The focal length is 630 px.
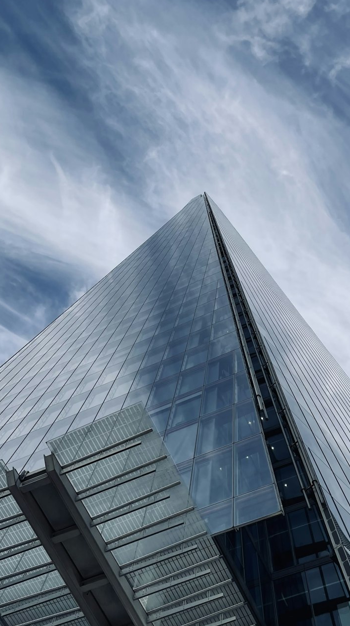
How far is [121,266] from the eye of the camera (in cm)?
7651

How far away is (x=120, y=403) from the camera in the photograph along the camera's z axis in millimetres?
25257

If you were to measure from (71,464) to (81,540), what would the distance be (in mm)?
2098

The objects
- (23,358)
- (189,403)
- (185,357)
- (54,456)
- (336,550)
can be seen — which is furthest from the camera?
(23,358)

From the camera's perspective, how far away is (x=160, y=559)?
13625mm

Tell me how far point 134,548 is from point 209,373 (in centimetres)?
1103

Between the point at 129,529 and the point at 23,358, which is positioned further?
the point at 23,358

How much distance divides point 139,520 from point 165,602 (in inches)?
89.2

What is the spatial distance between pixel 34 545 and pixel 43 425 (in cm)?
1272

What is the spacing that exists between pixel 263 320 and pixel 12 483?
2914 cm

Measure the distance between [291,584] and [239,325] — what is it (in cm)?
1357

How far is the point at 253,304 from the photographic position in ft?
137

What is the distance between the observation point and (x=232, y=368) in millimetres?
23554

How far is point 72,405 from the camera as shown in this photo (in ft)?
91.6

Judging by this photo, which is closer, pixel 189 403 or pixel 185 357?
pixel 189 403

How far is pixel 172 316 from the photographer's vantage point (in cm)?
3789

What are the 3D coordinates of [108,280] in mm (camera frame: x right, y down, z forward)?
(-7347, -3615, 70902)

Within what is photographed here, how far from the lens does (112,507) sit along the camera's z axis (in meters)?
13.8

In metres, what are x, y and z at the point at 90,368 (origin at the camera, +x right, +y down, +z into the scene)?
(-4.54, 2.97, 34.00)

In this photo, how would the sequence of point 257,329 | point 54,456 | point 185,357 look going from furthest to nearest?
point 257,329, point 185,357, point 54,456

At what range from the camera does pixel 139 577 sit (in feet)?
46.3

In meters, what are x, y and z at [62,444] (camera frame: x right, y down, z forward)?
(-2.44, 2.86, 13.72)
